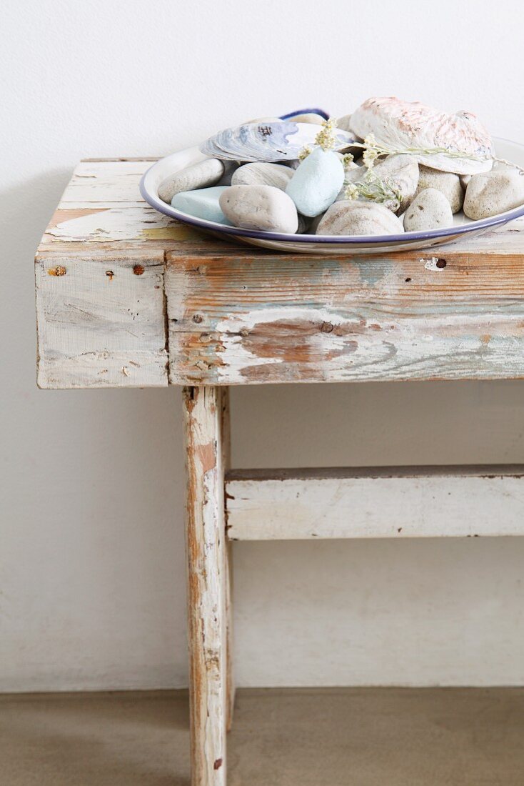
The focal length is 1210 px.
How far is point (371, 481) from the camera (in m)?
1.143
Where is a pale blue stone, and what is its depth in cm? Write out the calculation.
Pixel: (317, 182)
Endpoints: (302, 213), (331, 150)
Apparent size = √((331 - 302)² + (213 - 150)²) = 69 px
Physical size ≈ 5.5 cm
Depth = focal length · physical size / apparent size = 1210 · 5.5 / 69 = 96.4 cm
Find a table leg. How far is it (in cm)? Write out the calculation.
Pixel: (228, 562)
Endpoints: (225, 387), (230, 729)
Apparent size = √((230 - 225)² + (729 - 387)²) = 342 px
Physical size ≈ 35.9 cm
Depth = focal length · physical size / apparent size = 1210 · 35.9 / 342 = 127.0 cm
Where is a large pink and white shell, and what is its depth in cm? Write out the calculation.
Pixel: (425, 132)
Endpoints: (354, 111), (492, 152)
Apparent size = √((492 - 354)² + (152 - 111)²) = 144 px
Physical size ≈ 12.3 cm
Depth = focal length · physical size / apparent size = 1210 · 12.3 / 144 = 103.4 cm
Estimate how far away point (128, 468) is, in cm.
137.0
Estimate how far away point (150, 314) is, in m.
0.956
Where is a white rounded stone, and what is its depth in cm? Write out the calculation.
Pixel: (359, 219)
Endpoints: (322, 219), (401, 221)
Apparent size = √((401 - 322)² + (221 - 219)²) = 79 px
Physical size ≈ 6.1 cm
Depth = focal length · physical size / apparent size = 1210 · 6.1 / 79 = 93.4 cm
